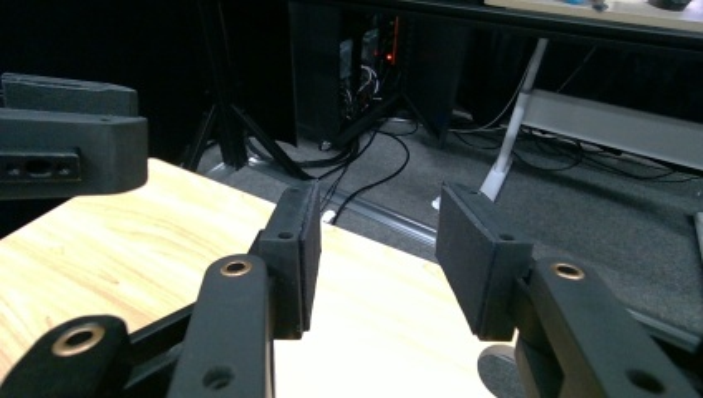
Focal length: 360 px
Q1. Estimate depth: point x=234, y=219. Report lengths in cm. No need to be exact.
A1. 45 centimeters

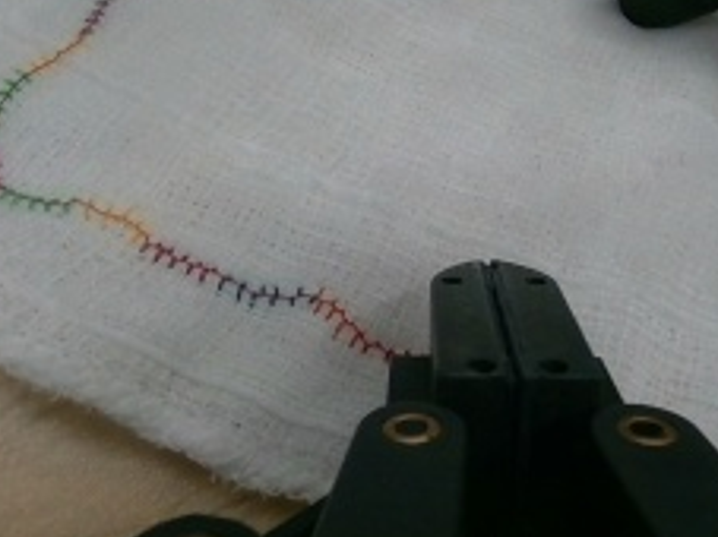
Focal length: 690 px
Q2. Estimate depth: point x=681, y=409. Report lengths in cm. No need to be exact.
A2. 10 centimeters

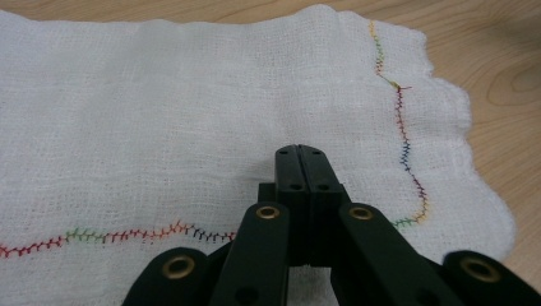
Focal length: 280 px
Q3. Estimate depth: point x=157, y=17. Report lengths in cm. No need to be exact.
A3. 17 centimeters

